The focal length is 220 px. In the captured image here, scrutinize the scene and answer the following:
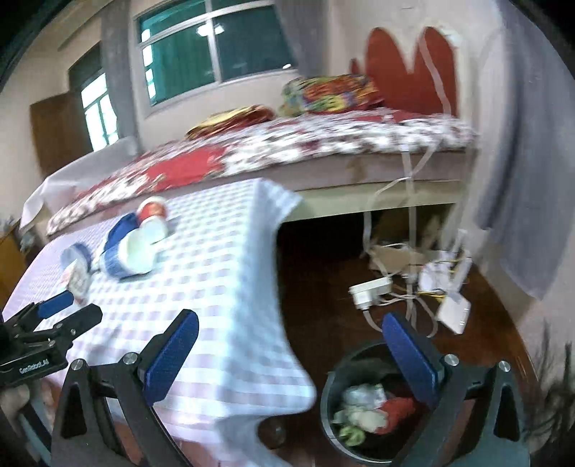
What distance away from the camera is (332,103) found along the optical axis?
1.067m

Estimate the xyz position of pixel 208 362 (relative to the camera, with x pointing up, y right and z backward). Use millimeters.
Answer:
(-102, -72, -169)

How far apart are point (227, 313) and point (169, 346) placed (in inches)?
5.62

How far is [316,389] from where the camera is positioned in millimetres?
500

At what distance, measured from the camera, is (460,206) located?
65.4cm

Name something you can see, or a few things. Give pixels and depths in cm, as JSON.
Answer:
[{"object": "bed", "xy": [288, 151], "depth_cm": 53.0}, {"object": "dark bin", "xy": [363, 406], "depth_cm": 38.4}]

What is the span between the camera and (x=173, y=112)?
168.2 centimetres

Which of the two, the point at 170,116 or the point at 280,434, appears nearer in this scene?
the point at 280,434

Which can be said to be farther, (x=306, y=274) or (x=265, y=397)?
(x=306, y=274)

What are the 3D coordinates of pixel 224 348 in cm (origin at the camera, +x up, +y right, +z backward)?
(-9.2, -6.0, -18.3)

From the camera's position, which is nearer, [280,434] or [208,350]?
[208,350]

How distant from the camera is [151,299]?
0.247 meters

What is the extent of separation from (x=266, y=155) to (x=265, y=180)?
6.8 cm

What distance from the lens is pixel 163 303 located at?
0.238 m

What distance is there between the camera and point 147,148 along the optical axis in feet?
6.009

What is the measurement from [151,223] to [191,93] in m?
2.076

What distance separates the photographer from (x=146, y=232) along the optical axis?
0.346 meters

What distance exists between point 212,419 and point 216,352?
0.064m
